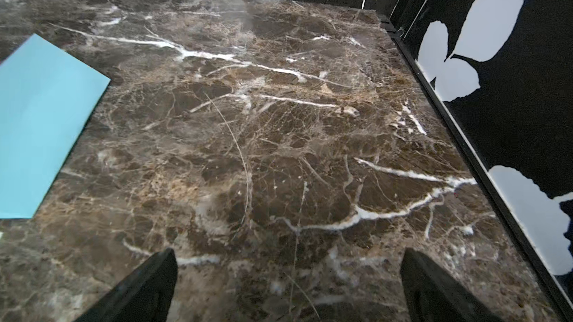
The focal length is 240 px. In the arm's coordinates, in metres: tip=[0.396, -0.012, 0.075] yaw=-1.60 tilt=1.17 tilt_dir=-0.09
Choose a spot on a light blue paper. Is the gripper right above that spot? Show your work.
Light blue paper: pixel (19, 119)
Where the gripper would land: (270, 288)
Offset right in the image ≈ -0.177 m
Offset up in the image ≈ 0.082 m
Image right, in the arm's axes = (cos(yaw), sin(yaw)) = (cos(-1.60), sin(-1.60)) = (-0.029, -1.000)
Image up, in the arm's axes = (-sin(yaw), cos(yaw)) = (1.000, -0.029)
Move = offset right · image right + offset up · image up = -0.177 · (-0.029, -1.000) + 0.082 · (1.000, -0.029) = (0.087, 0.175) m
New position = tip + move = (0.396, -0.012) + (0.087, 0.175) = (0.483, 0.163) m
Length of the move = √(0.087² + 0.175²) = 0.195 m
Lined up (within 0.02 m)? 0.195 ≥ 0.02, so no
